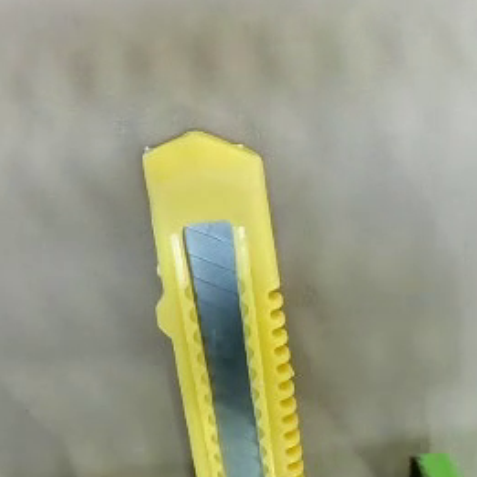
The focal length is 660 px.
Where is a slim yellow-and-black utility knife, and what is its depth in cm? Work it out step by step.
Position in the image: (220, 309)
Endpoints: (185, 409), (294, 400)
Apparent span = √((294 − 185)² + (409 − 400)²) = 109 px
Physical span ≈ 2.3 cm
Distance = focal length × physical span ÷ apparent span = 660 × 2.3 ÷ 109 = 13.9 cm
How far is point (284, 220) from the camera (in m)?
0.13
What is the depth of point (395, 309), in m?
0.14
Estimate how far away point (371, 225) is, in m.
0.13
